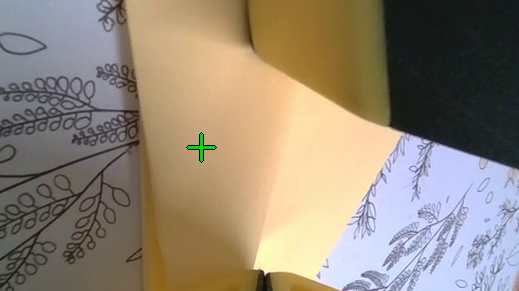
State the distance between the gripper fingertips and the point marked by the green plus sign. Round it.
0.03 m
